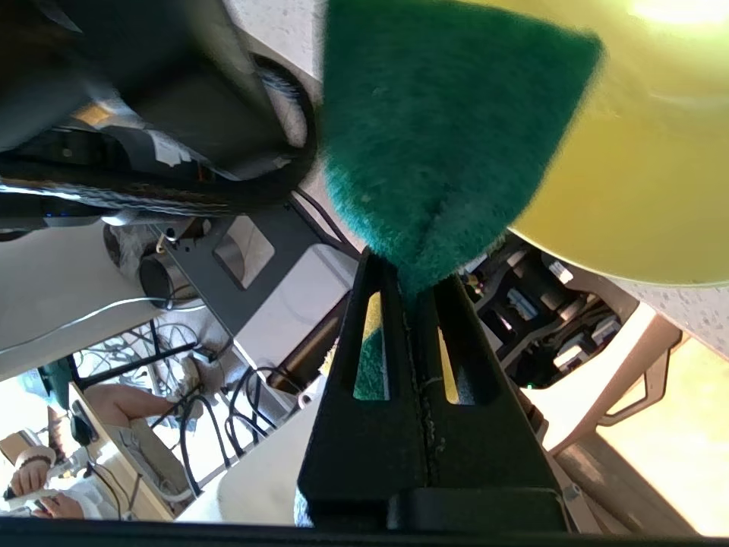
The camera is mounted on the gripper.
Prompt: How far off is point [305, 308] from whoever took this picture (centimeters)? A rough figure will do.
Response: Around 44 centimeters.

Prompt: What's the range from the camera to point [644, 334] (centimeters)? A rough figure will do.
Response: Around 88 centimeters.

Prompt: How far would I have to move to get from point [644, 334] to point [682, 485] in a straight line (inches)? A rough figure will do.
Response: Around 21 inches.

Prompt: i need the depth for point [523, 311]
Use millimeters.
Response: Around 1015 millimeters.

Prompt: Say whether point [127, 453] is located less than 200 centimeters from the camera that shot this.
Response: Yep.

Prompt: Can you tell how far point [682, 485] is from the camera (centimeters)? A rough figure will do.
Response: Around 116 centimeters.

